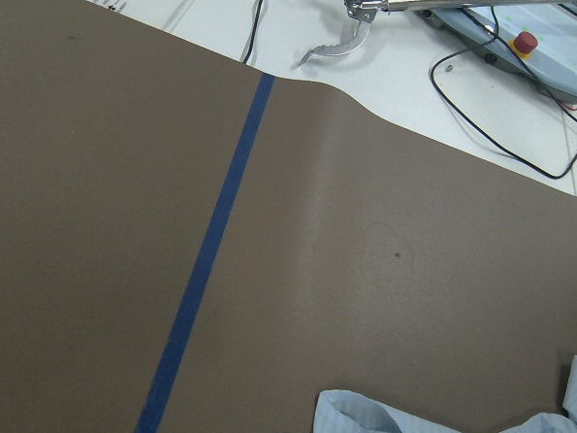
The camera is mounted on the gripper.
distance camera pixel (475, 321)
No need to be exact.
30cm
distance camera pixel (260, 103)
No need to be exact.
33cm
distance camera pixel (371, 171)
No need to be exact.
33cm
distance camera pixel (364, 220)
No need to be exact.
31cm
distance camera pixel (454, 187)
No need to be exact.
35cm
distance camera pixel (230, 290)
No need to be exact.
26cm
